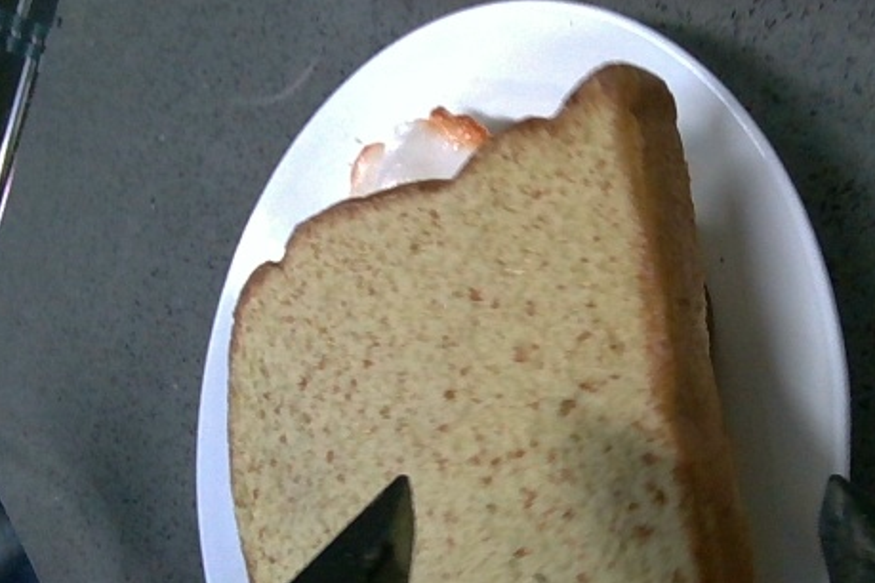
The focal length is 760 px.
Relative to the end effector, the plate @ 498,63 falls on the left.
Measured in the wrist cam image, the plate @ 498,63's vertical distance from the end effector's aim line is 3.0 cm up.
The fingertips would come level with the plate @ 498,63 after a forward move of 12.7 cm.
